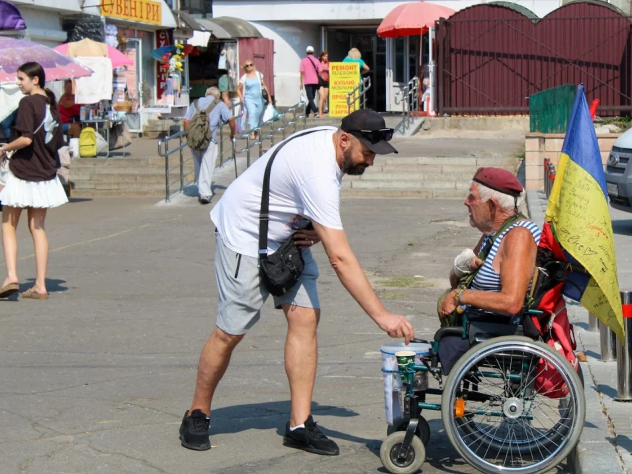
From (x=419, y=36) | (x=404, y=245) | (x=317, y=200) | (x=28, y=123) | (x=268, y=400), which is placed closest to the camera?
(x=317, y=200)

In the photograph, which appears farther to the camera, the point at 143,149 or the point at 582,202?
the point at 143,149

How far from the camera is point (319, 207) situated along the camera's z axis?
14.7ft

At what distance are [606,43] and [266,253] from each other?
65.7 ft

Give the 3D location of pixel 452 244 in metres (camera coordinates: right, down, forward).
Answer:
(1.62, 0.09, 11.91)

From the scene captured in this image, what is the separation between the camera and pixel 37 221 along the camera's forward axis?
851 centimetres

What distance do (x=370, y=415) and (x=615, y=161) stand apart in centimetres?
782

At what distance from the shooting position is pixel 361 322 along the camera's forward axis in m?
7.96

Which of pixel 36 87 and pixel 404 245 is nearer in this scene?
pixel 36 87

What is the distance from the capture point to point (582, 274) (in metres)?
4.63

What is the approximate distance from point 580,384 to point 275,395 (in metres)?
2.11

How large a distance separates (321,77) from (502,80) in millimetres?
4444

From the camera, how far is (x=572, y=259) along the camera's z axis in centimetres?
457

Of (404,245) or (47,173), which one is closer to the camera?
(47,173)

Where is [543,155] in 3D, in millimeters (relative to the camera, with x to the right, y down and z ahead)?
(3621, -1300, 15944)

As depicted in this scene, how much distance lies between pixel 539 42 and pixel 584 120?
1935 centimetres

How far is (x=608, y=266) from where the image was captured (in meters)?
4.57

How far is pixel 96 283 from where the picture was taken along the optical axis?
31.5 feet

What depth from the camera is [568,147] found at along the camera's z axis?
4687 mm

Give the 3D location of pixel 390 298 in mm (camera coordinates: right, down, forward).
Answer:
(657, 548, 8883)

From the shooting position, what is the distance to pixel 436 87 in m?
23.7

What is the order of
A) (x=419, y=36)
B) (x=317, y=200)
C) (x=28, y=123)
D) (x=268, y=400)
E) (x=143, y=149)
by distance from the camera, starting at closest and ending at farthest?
1. (x=317, y=200)
2. (x=268, y=400)
3. (x=28, y=123)
4. (x=143, y=149)
5. (x=419, y=36)

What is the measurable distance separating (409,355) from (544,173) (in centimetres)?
1157
